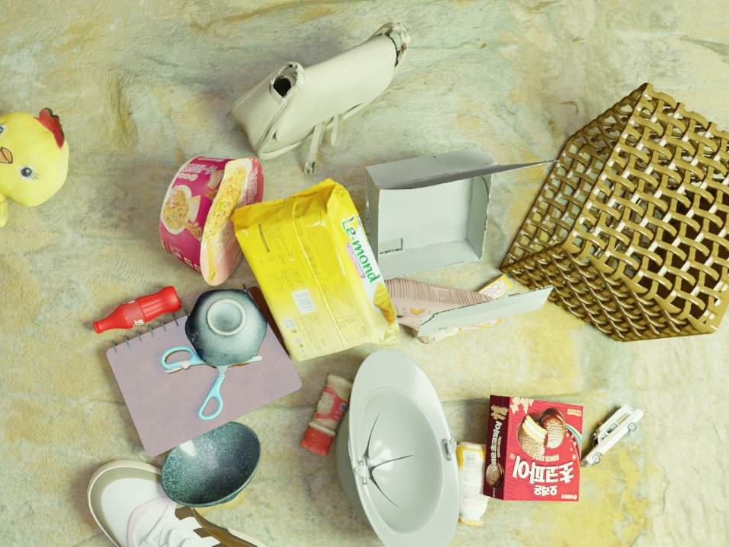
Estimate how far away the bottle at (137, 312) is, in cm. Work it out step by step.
Edges: (94, 329), (178, 296)
Physical span ≈ 12.4 cm
Apparent span = √((178 - 94)² + (329 - 296)²) = 90 px
Focal length ≈ 700 px
Distance from the camera = focal length · physical span / apparent span = 700 · 12.4 / 90 = 96.4 cm
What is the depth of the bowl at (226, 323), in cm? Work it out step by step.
Edges: (184, 327), (267, 327)
Physical span ≈ 11.0 cm
Apparent span = 267 - 184 = 83 px
Distance from the camera = focal length · physical span / apparent span = 700 · 11.0 / 83 = 92.8 cm
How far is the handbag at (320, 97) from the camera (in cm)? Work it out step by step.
Edges: (252, 151), (407, 32)
Physical span ≈ 27.0 cm
Apparent span = √((407 - 252)² + (151 - 32)²) = 195 px
Distance from the camera = focal length · physical span / apparent span = 700 · 27.0 / 195 = 96.9 cm
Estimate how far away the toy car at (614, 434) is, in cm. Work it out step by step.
Edges: (580, 464), (641, 410)
Physical span ≈ 11.8 cm
Apparent span = √((641 - 580)² + (464 - 410)²) = 81 px
Distance from the camera = focal length · physical span / apparent span = 700 · 11.8 / 81 = 102.0 cm
